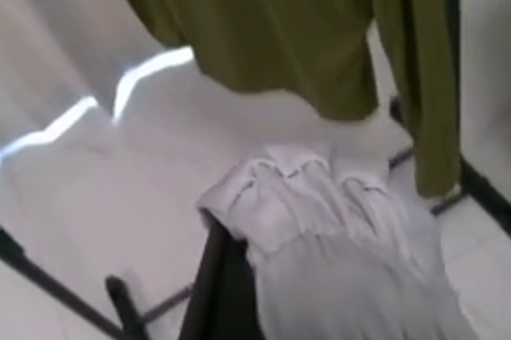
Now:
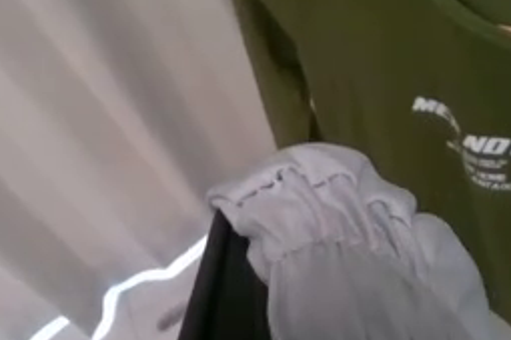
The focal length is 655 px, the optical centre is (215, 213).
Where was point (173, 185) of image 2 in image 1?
[42, 42]
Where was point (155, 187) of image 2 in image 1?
[24, 44]
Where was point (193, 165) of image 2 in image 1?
[59, 21]
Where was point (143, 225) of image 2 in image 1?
[17, 85]
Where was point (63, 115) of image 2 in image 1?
out of view
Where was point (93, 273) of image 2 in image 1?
out of view
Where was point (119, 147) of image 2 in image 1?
out of view
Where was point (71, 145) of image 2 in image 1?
out of view
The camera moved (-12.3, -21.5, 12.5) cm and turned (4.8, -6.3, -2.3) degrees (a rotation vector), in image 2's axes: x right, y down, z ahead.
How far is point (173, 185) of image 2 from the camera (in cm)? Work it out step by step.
Same point in image 1: (42, 42)
Lens distortion: small
With the camera's turn undone = (42, 42) rotated by (-4.8, 6.3, 2.3) degrees = (125, 97)
Shift in y = 97 - 185 = -88 px
Pixels from centre = 97 - 213 = -116 px
Depth = (focal length * move down - pixels from centre * move ahead) / shift = (655 * (-21.5) - (-116) * 12.5) / (-88) = (-14082.5 - (-1450)) / (-88) = -12632.5 / (-88) = 143.6 cm
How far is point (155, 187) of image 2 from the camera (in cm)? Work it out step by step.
Same point in image 1: (24, 44)
Lens distortion: small
With the camera's turn undone = (24, 44) rotated by (-4.8, 6.3, 2.3) degrees = (108, 99)
Shift in y = 99 - 187 = -88 px
Pixels from centre = 99 - 213 = -114 px
Depth = (focal length * move down - pixels from centre * move ahead) / shift = (655 * (-21.5) - (-114) * 12.5) / (-88) = (-14082.5 - (-1425)) / (-88) = -12657.5 / (-88) = 143.8 cm
